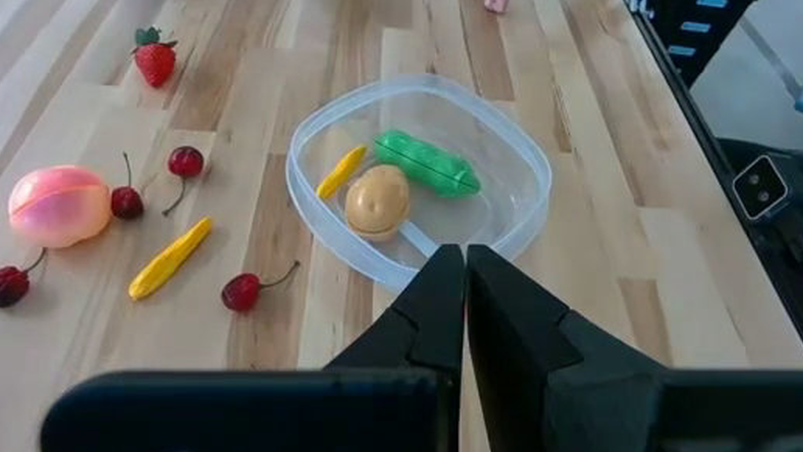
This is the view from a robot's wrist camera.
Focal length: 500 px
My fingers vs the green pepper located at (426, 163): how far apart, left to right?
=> 1.1 cm to the left.
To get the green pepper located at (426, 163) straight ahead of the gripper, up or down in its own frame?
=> Down.
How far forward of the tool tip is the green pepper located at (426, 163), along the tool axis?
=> 27.4 cm.
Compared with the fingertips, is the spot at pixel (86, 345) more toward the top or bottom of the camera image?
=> Bottom.
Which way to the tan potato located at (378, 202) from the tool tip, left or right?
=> Left.
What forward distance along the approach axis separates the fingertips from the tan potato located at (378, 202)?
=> 22.7 cm.
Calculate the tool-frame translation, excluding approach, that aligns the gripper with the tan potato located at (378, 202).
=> 4.4 cm to the left; 7.6 cm down.
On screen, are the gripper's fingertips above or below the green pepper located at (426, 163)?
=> Below.
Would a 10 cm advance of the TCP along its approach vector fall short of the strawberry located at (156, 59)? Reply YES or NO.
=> YES.
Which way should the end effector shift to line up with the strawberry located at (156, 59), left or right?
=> Left.
